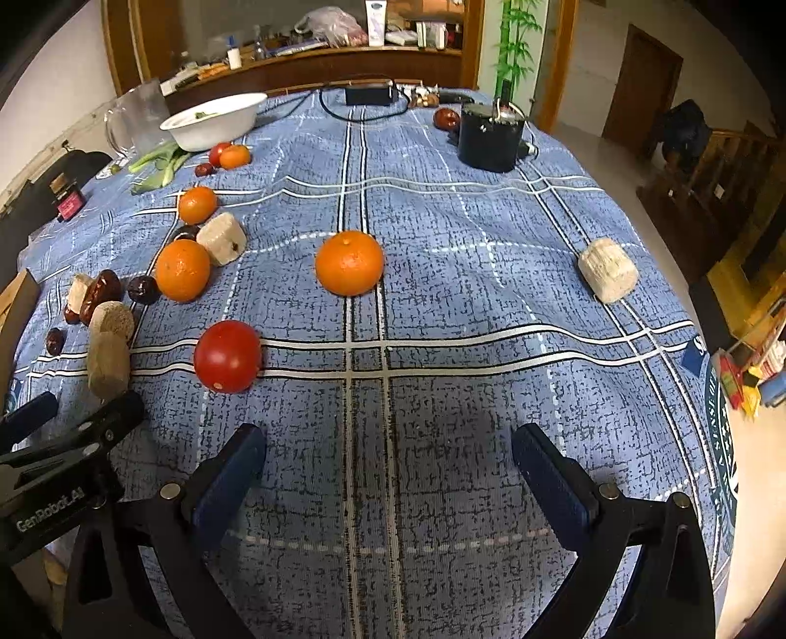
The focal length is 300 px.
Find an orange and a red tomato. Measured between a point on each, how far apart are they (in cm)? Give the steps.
Orange: at (350, 260), depth ≈ 13.5 cm
Red tomato: at (227, 353), depth ≈ 10.7 cm
Difference across the image ≈ 6.2 cm
Depth difference = 13.5 - 10.7 = 2.8 cm
Total distance = √(difference across the image² + depth difference²) = √(6.2² + 2.8²) = 6.8 cm
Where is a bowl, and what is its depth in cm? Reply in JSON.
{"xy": [211, 123], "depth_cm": 24.2}
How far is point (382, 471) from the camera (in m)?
0.11
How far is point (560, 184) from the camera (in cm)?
20.3
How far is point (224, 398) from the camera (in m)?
0.12
